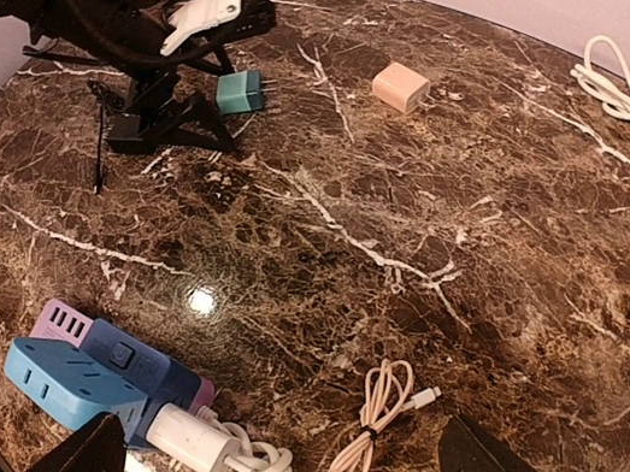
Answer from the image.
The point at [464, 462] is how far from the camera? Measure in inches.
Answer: 3.3 inches
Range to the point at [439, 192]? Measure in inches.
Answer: 13.5 inches
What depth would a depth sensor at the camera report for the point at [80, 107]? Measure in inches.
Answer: 17.6 inches
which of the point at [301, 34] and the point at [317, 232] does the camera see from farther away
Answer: the point at [301, 34]
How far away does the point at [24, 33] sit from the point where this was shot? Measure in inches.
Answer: 21.1 inches
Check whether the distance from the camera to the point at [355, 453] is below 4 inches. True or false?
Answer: false
